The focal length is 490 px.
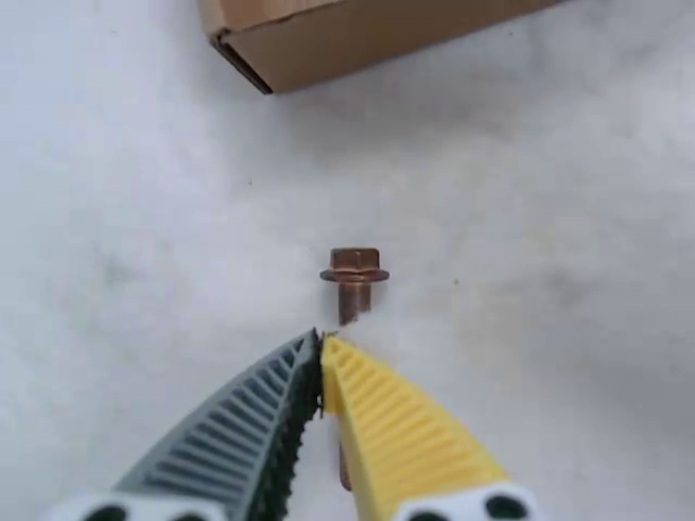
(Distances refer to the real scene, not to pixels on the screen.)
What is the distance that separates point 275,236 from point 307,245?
0.038 feet

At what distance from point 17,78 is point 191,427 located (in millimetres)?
162

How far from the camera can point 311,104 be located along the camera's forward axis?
6.18 inches

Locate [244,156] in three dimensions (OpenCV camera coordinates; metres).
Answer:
(-0.034, -0.035, 0.162)

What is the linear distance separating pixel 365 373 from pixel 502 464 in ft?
0.20

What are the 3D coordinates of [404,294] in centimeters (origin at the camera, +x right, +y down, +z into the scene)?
(1.7, 1.0, 15.0)

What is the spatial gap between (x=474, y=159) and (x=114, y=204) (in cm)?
12.2

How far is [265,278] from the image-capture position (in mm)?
160

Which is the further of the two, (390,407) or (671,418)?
(671,418)

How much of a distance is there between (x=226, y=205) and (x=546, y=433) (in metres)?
0.12

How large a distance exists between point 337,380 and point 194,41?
12.4cm

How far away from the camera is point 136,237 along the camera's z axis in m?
0.17

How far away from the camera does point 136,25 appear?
17.1 centimetres

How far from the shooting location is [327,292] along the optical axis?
15.5cm

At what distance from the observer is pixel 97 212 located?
0.569 ft

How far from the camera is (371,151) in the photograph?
6.01 inches

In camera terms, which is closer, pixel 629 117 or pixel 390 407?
pixel 390 407

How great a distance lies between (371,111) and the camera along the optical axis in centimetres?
15.3

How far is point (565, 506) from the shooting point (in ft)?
0.46

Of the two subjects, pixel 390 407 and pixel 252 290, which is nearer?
pixel 390 407

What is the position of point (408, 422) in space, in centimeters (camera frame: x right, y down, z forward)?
(1.2, 3.2, 9.7)
